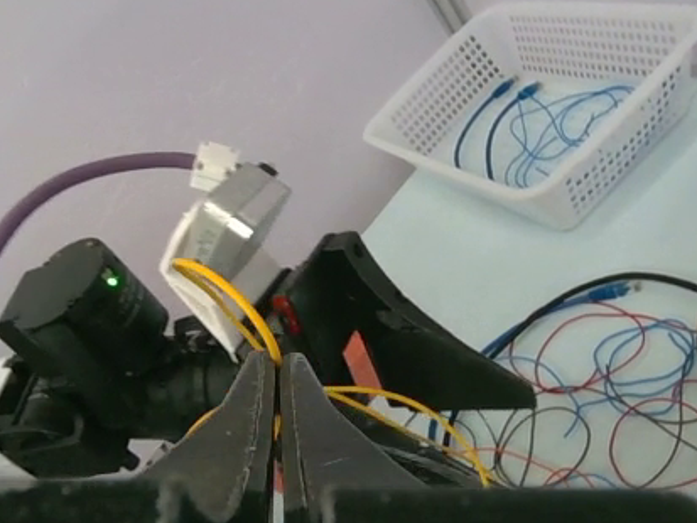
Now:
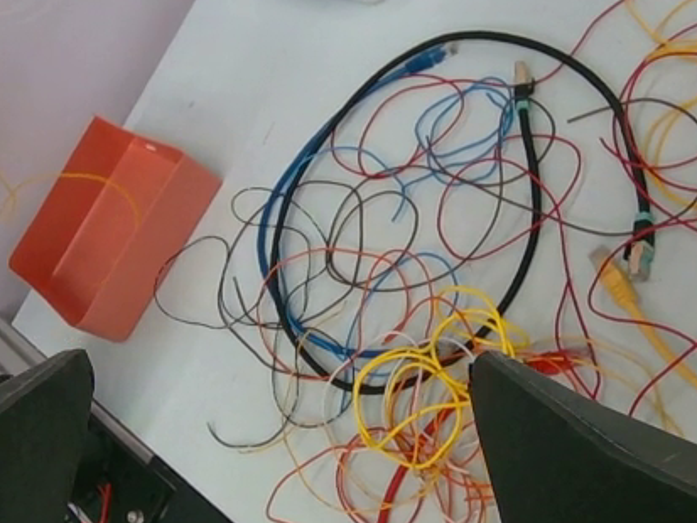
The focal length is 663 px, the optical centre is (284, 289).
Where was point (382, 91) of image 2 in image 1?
[564, 312]
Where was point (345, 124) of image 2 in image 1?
[525, 335]
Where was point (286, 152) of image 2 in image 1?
hidden
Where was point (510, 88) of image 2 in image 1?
[693, 333]
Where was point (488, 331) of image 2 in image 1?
out of view
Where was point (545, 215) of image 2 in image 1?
out of view
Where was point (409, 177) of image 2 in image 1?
[584, 399]
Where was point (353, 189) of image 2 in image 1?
hidden
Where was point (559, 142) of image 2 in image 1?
out of view
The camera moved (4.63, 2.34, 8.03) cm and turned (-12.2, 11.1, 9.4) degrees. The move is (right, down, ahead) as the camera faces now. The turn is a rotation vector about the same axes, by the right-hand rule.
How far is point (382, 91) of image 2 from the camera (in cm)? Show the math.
Same point in image 1: (564, 312)
Lens distortion: small
Corrected for the turn = (564, 312) rotated by (12.2, -11.1, -9.4) degrees = (415, 138)
Disparity in y = 138 - 91 = 47 px
Pixels from centre = 138 - 289 = -151 px
Depth = (focal length × move down - pixels from centre × move ahead) / disparity = (663 × 2.34 - (-151) × 8.03) / 47 = (1551.42 - (-1212.53)) / 47 = 2763.95 / 47 = 58.8 cm
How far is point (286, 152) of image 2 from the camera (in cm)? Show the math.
Same point in image 1: hidden, so can't triangulate
Estimated depth ≈ 62.4 cm
